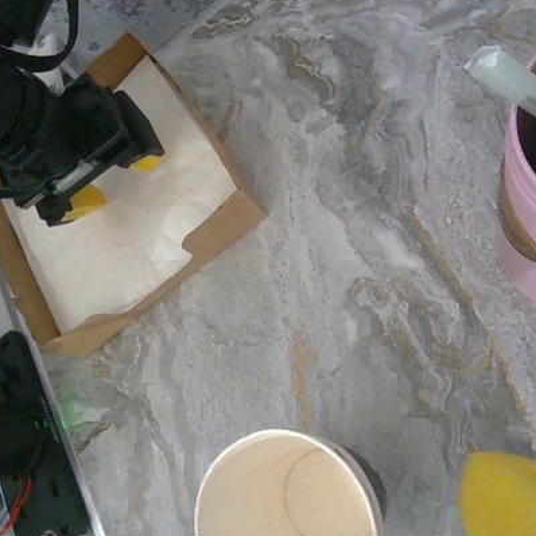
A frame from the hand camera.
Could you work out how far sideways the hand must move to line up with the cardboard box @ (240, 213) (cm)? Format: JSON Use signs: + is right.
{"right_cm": 2.7}

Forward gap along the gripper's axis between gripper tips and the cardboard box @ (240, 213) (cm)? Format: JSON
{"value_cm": 31.4}

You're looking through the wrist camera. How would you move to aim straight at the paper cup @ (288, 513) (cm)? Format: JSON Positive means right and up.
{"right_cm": 5.4, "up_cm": -21.2}

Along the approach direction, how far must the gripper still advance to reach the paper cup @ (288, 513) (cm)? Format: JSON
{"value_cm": 17.6}

